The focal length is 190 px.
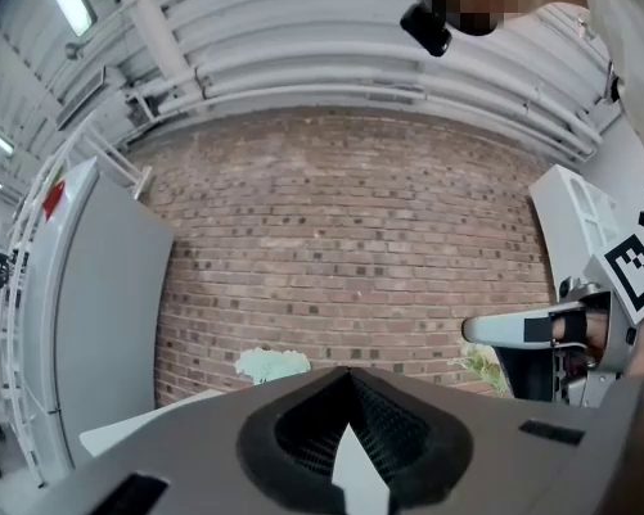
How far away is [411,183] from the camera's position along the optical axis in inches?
36.97

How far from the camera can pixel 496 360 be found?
1.188ft

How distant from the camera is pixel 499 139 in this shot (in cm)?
105.1

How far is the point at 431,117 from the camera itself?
1138 mm

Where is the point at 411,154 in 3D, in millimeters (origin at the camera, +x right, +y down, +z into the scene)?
(513, -618, 1006)

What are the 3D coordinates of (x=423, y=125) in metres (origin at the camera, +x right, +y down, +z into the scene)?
(0.671, -0.934, 1.102)

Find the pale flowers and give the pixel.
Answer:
[273, 364]

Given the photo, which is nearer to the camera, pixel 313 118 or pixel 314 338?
pixel 314 338

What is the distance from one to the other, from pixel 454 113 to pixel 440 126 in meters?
0.258

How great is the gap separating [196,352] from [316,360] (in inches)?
22.58

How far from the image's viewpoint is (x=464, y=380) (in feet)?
1.991

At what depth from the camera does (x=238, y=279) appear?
0.860 meters

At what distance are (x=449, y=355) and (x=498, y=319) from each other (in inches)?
30.09

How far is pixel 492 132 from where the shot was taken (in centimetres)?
107.9

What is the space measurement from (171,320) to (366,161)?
131.7 cm

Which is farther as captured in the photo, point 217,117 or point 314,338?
point 217,117

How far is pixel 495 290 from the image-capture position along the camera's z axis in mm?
714

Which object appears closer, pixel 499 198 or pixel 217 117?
pixel 499 198
